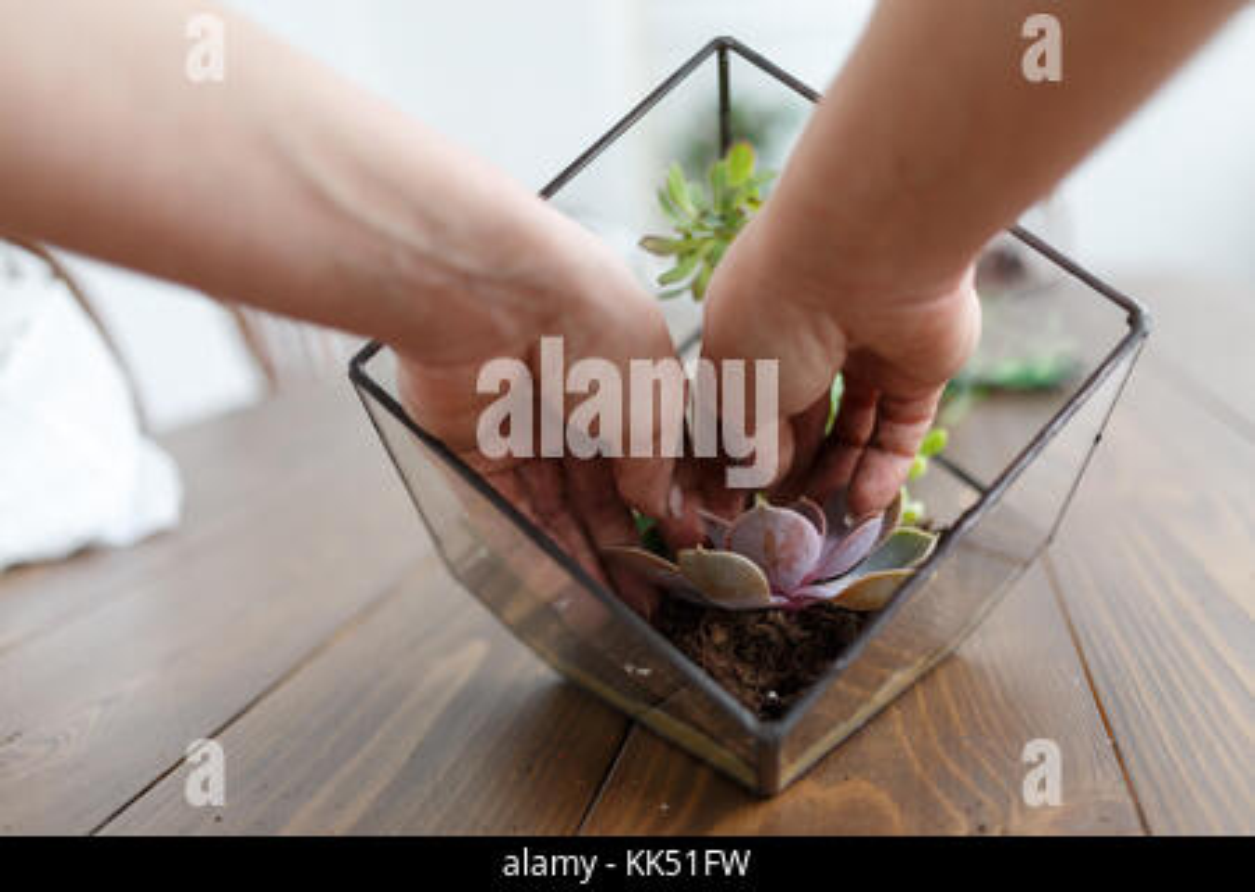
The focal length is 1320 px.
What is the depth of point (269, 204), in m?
0.290
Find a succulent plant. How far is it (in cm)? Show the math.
Position in the image: (790, 558)
Edges: (609, 558), (935, 542)
Apparent span = √((935 − 609)² + (558 − 542)²) = 326 px
Physical span ≈ 8.7 cm
Depth = focal length × physical span / apparent span = 1320 × 8.7 / 326 = 35.2 cm
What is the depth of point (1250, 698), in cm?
36.5
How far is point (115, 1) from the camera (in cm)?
28.4
